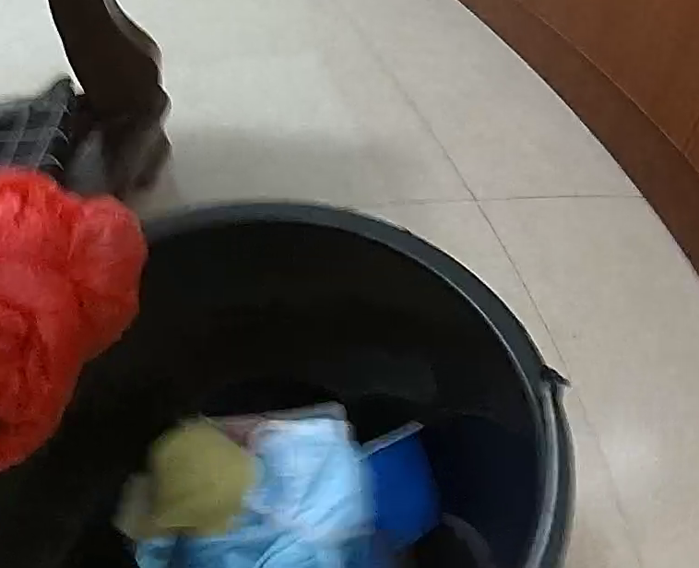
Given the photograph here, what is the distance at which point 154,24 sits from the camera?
99.6cm

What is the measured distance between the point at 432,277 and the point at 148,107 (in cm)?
46.7

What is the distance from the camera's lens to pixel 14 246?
4.74 inches

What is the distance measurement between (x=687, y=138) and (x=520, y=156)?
0.777 ft

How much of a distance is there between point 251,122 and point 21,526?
2.105 feet

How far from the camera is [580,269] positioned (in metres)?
0.618

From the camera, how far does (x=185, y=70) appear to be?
85.4cm

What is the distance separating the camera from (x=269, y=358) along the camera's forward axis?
341 millimetres

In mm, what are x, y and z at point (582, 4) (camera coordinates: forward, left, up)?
(753, -365, 447)

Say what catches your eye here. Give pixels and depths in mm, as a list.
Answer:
- yellow scrap (193, 482): 281 mm

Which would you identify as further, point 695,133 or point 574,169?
point 574,169

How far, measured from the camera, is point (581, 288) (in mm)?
598

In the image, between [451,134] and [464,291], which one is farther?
[451,134]

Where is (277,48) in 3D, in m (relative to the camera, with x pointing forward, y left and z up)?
(0.918, 0.111, 0.412)

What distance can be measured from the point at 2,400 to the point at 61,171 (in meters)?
0.464

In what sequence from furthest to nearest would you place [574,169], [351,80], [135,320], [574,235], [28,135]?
[351,80]
[574,169]
[574,235]
[28,135]
[135,320]

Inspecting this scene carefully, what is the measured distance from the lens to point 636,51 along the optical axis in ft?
2.192

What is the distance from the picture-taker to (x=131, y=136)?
568 millimetres
